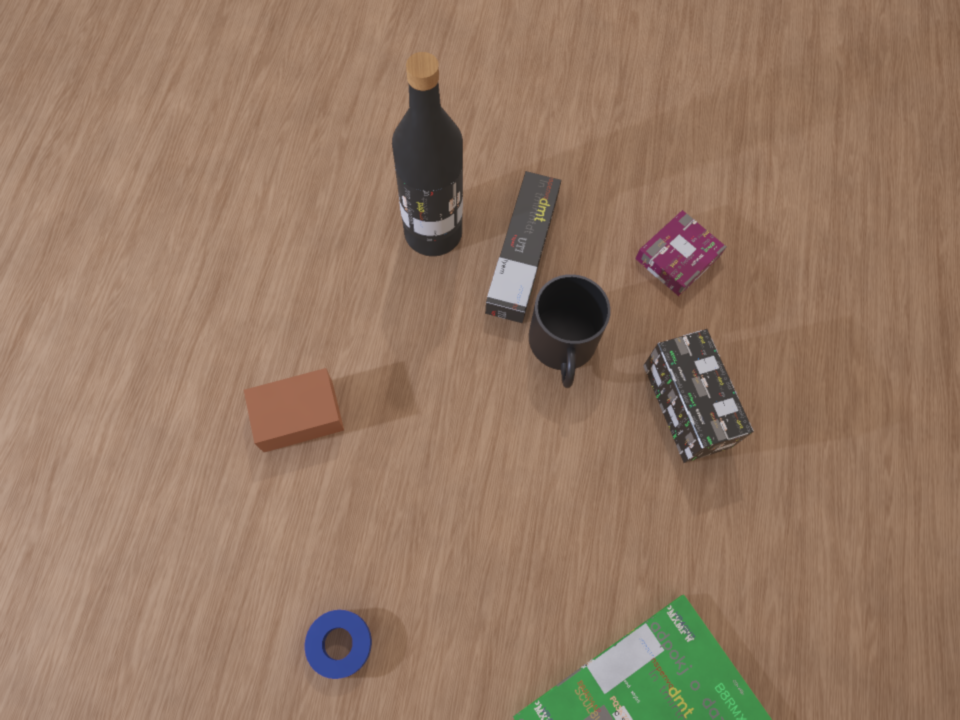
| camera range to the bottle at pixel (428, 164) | 795 millimetres |
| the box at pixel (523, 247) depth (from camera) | 941 millimetres |
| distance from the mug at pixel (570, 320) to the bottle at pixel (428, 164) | 271 millimetres |
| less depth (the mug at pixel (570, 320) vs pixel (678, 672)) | pixel (678, 672) |
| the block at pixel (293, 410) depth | 854 millimetres |
